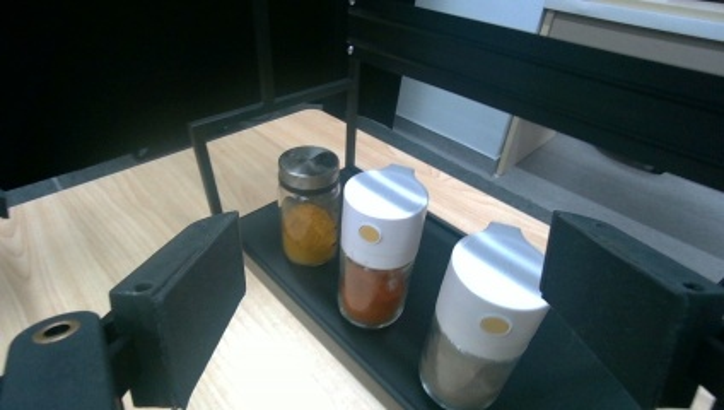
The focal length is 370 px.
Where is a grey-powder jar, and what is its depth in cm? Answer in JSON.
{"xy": [482, 315], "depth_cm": 19.5}
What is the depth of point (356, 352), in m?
0.295
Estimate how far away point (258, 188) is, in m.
0.488
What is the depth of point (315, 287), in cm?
34.8
